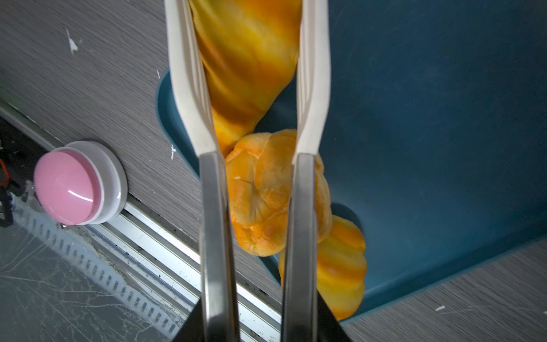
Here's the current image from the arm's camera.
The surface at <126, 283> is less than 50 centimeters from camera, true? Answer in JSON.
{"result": true}
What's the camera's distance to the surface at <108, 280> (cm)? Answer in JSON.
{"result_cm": 24.3}
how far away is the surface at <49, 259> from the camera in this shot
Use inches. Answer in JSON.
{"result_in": 10.1}
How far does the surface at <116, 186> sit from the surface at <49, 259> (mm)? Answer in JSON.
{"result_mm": 173}
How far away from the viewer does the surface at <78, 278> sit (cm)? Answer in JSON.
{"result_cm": 25.3}
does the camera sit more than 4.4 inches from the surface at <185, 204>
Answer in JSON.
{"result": true}
